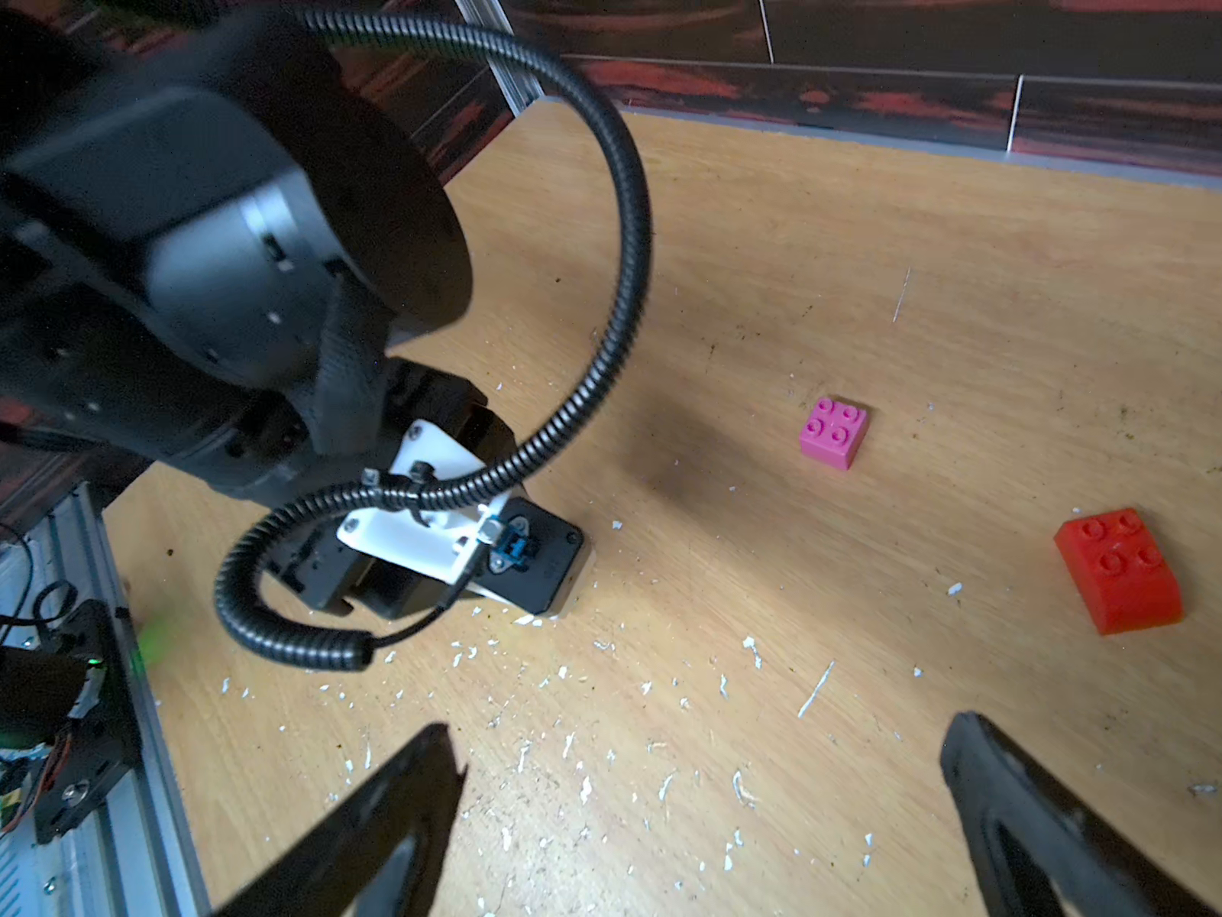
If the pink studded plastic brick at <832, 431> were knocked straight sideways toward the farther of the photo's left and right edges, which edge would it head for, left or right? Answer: Left.
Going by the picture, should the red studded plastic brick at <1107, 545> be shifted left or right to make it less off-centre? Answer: Left.
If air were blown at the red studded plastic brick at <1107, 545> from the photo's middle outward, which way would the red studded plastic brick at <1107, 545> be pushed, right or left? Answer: Right.
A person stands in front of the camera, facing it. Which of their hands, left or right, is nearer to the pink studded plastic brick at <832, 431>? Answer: Left.
